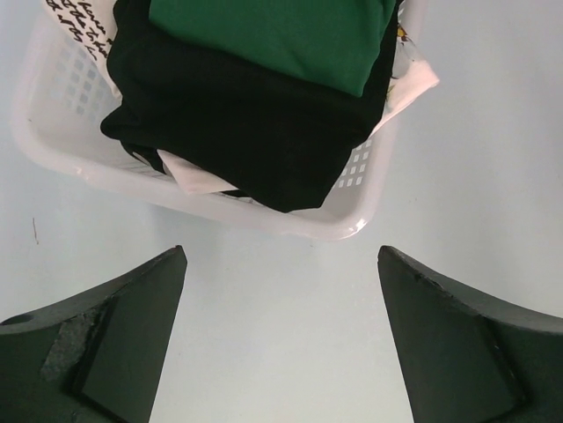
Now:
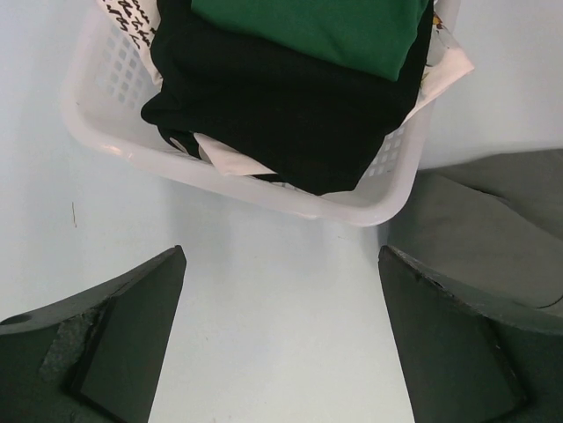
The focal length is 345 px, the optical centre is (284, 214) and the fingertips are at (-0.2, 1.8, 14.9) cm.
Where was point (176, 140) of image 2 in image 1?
[139, 155]
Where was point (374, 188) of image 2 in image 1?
[343, 201]
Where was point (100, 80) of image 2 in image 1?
[55, 93]
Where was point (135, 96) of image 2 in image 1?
[96, 108]
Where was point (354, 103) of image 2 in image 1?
[319, 117]
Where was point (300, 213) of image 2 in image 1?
[270, 230]
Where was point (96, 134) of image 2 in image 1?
[51, 152]
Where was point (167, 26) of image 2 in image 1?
[125, 37]
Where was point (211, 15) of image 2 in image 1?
[171, 27]
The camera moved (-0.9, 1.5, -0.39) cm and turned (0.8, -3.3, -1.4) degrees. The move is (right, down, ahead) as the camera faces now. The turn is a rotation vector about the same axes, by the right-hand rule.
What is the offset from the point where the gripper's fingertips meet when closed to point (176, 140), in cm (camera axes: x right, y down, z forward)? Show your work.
Match in image 1: (139, 155)
Lens distortion: small
Corrected for the turn = (139, 155) rotated by (-0.8, 3.3, 1.4) degrees = (164, 158)
Shift in y = 158 - 140 = 18 px
Pixels from centre = 158 - 214 = -56 px
Depth = (focal length × move down - pixels from centre × move ahead) / shift = (345 × 1.5 - (-56) × (-0.39)) / 18 = (517.5 - 21.84) / 18 = 495.66 / 18 = 27.5 cm
Right of the camera = (x - centre x) × depth / focal length = (176 - 284) × 27.5 / 345 = -8.6 cm
Down from the camera = (y - centre y) × depth / focal length = (140 - 214) × 27.5 / 345 = -5.9 cm
From the fingertips = (right, down, depth) - fingertips = (-8.6, -5.9, 27.5) - (-0.2, 1.8, 14.9) = (-8.4, -7.7, 12.6) cm
If I closed now, would that point be between the fingertips? no
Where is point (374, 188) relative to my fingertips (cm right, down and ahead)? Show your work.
Match in image 1: (343, 201)
Lens distortion: small
Corrected for the turn = (343, 201) rotated by (-0.8, 3.3, 1.4) degrees = (364, 207)
Shift in y = 207 - 188 = 19 px
Pixels from centre = 207 - 214 = -7 px
Depth = (focal length × move down - pixels from centre × move ahead) / shift = (345 × 1.5 - (-7) × (-0.39)) / 19 = (517.5 - 2.73) / 19 = 514.77 / 19 = 27.1 cm
Right of the camera = (x - centre x) × depth / focal length = (374 - 284) × 27.1 / 345 = 7.1 cm
Down from the camera = (y - centre y) × depth / focal length = (188 - 214) × 27.1 / 345 = -2.0 cm
From the fingertips = (right, down, depth) - fingertips = (7.1, -2.0, 27.1) - (-0.2, 1.8, 14.9) = (7.3, -3.8, 12.2) cm
If I closed now, would that point be between the fingertips? no
